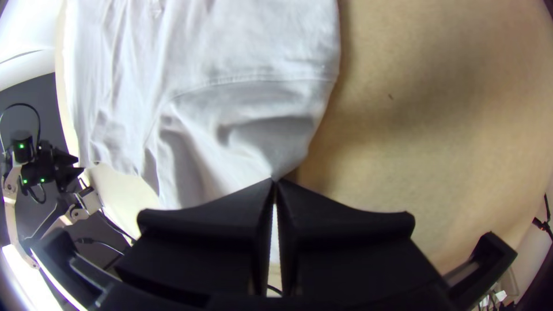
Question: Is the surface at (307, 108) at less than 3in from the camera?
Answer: nope

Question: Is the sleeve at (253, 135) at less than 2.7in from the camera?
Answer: nope

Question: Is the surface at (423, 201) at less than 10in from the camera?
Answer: yep

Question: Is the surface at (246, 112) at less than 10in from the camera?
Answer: yep

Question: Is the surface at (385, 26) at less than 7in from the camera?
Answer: yep

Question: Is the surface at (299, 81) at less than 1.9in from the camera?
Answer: nope

